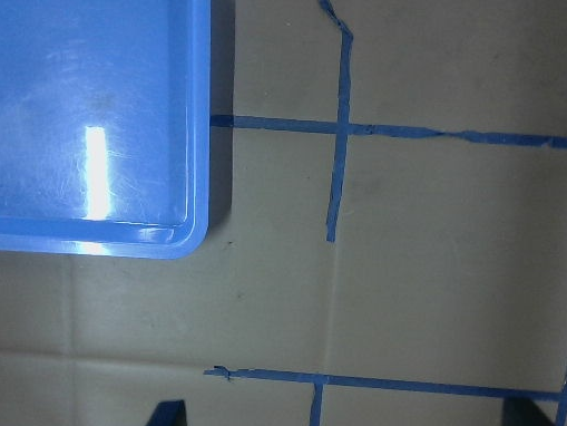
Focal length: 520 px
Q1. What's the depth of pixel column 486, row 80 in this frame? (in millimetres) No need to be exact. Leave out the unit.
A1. 436

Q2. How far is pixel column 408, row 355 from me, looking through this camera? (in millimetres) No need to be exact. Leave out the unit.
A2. 491

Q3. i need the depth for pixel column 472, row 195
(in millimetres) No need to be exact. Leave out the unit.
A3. 456

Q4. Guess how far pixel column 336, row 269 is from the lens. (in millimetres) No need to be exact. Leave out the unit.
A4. 479

